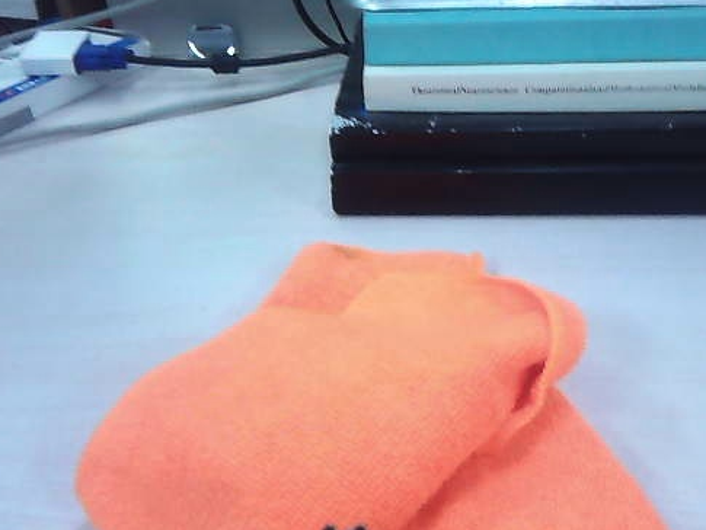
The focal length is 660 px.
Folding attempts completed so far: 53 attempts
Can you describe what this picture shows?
A folded orange cloth lies on a pale tabletop in front of a stack of books and dark flat items, with some cables behind.
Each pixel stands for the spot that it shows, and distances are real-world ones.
Measure the straight-line distance from the spot at pixel 437,392 to the spot at pixel 85,144. A rough figure will do.
Roughly 373 mm
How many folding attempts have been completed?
53 folding attempts have been completed.
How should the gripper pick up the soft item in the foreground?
Pinch a raised fold and lift gently.
What distance separates the rag at 383,471 from the camera? A rough figure will do.
Roughly 190 mm
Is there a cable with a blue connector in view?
Yes, there is a cable with a blue connector at the upper left.
Measure how far the rag at 383,471 and the spot at pixel 109,149 are from each other. A rough figure will do.
Roughly 364 mm
